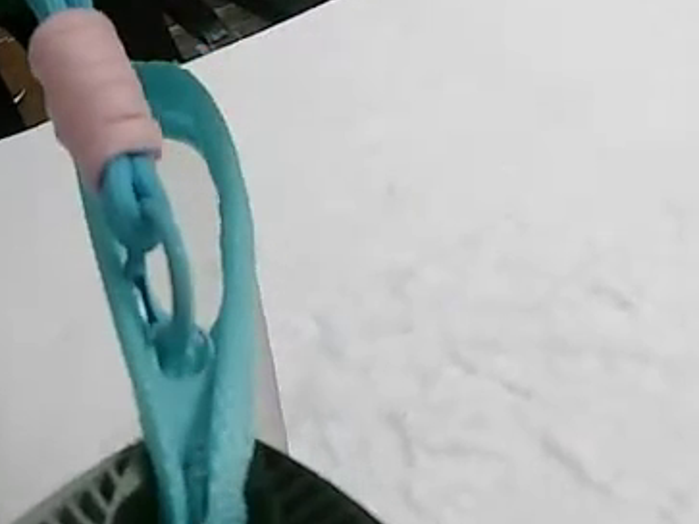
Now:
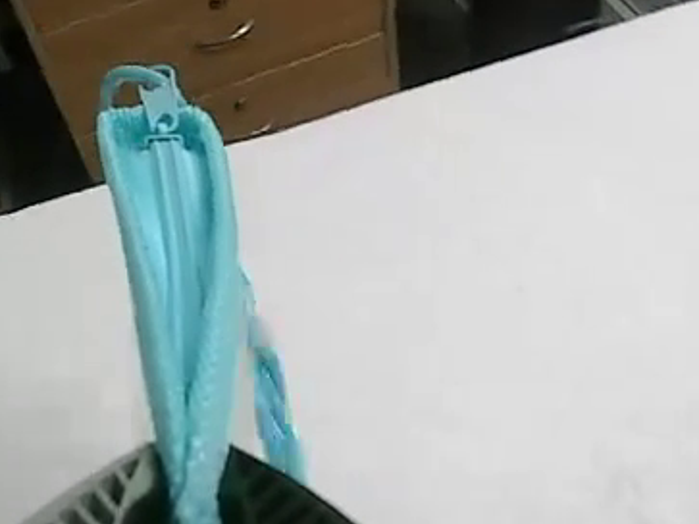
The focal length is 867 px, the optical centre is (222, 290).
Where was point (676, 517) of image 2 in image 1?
[348, 343]
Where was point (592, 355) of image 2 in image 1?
[279, 249]
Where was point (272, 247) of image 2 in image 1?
[22, 226]
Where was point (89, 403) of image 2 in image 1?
out of view
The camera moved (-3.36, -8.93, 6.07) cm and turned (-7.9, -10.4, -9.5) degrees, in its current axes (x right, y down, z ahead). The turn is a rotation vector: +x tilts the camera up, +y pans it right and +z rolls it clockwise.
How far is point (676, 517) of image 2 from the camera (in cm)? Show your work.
Same point in image 1: (348, 343)
Lens distortion: small
With the camera's turn undone = (348, 343) rotated by (7.9, 10.4, 9.5) degrees = (513, 258)
Disparity in y = 258 - 517 = -259 px
Pixels from centre = 258 - 290 = -32 px
Depth = (focal length * move down - pixels from centre * move ahead) / disparity = (867 * (-8.93) - (-32) * 6.07) / (-259) = (-7742.31 - (-194.24)) / (-259) = -7548.07 / (-259) = 29.1 cm
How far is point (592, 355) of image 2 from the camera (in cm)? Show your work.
Same point in image 1: (279, 249)
Lens distortion: small
With the camera's turn undone = (279, 249) rotated by (7.9, 10.4, 9.5) degrees = (459, 149)
Disparity in y = 149 - 355 = -206 px
Pixels from centre = 149 - 290 = -141 px
Depth = (focal length * move down - pixels from centre * move ahead) / disparity = (867 * (-8.93) - (-141) * 6.07) / (-206) = (-7742.31 - (-855.87)) / (-206) = -6886.44 / (-206) = 33.4 cm
